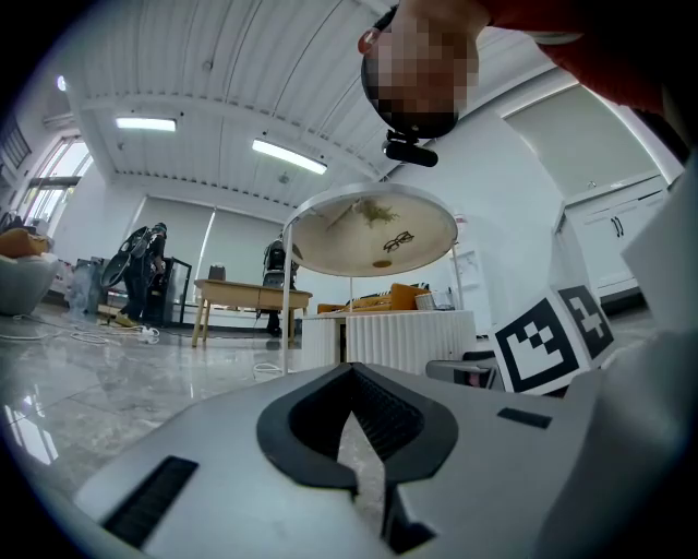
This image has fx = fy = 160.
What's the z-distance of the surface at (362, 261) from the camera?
around 0.71 m
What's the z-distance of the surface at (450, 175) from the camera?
around 1.71 m
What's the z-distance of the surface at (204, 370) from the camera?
around 0.44 m
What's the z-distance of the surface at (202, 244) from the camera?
around 2.68 m
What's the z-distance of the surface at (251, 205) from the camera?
around 3.21 m
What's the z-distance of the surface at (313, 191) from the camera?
around 3.27 m
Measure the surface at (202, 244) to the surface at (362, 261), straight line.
around 3.67 m
